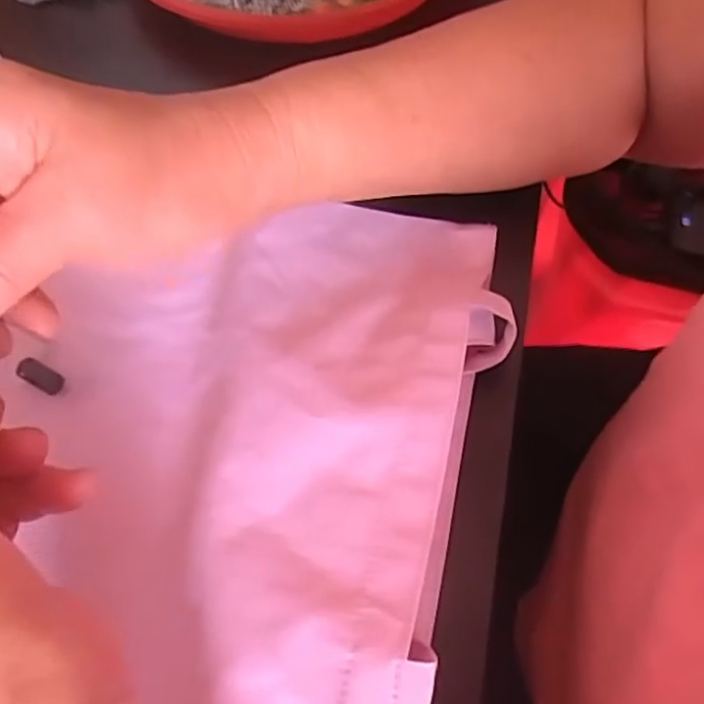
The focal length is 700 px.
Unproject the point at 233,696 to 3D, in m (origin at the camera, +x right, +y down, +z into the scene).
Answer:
(-0.034, 0.101, 0.223)

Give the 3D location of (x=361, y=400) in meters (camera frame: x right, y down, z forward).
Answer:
(0.004, 0.017, 0.265)

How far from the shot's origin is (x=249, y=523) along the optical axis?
0.818 feet

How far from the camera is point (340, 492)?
250 millimetres

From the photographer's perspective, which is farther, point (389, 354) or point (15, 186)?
point (389, 354)

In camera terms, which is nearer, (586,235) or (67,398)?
(67,398)

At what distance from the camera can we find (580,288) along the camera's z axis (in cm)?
66.8

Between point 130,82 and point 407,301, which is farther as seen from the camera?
point 130,82

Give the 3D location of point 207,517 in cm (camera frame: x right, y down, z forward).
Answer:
(-5.0, 5.6, 25.3)

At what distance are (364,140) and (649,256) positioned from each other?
486mm

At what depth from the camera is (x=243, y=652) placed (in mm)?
227

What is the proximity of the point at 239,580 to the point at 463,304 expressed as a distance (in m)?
0.13

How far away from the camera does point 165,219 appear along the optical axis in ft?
0.69

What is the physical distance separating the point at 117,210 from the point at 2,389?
0.14 meters

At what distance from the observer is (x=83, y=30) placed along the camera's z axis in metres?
0.46

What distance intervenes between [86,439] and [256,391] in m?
0.07

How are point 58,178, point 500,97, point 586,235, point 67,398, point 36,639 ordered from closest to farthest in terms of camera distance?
point 36,639 → point 58,178 → point 500,97 → point 67,398 → point 586,235

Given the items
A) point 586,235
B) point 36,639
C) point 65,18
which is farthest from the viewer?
point 586,235

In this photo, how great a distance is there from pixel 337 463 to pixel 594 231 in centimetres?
49.1

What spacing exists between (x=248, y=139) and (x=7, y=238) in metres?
0.08

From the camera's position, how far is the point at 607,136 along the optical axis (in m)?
0.31

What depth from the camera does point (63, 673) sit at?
0.17 meters

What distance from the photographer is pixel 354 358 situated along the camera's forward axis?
279 mm
